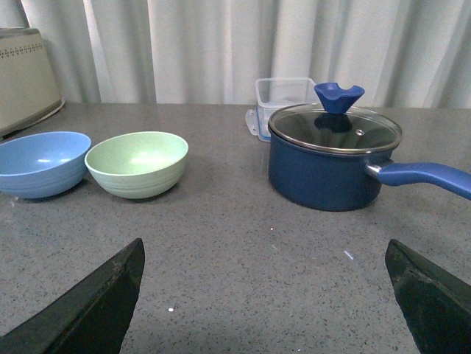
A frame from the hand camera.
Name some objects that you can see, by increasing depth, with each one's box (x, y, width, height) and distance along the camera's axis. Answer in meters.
- blue pot with lid: [268, 83, 203, 128], 0.321 m
- blue bowl: [0, 131, 91, 67], 0.436 m
- green bowl: [85, 131, 103, 67], 0.451 m
- clear plastic container: [246, 77, 73, 65], 0.740 m

